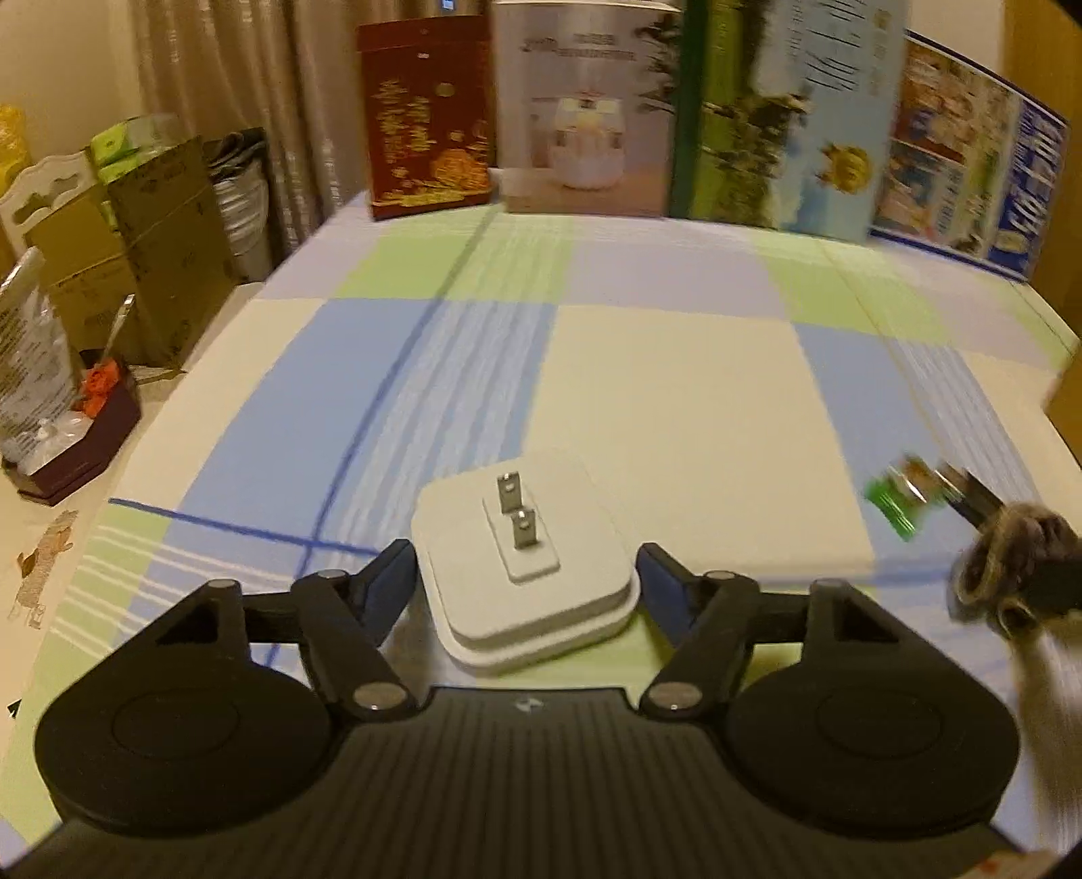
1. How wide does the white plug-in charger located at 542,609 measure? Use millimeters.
57 millimeters
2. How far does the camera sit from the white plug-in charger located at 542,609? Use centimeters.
13 centimeters
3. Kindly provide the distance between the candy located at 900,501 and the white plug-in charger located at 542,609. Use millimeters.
162 millimeters
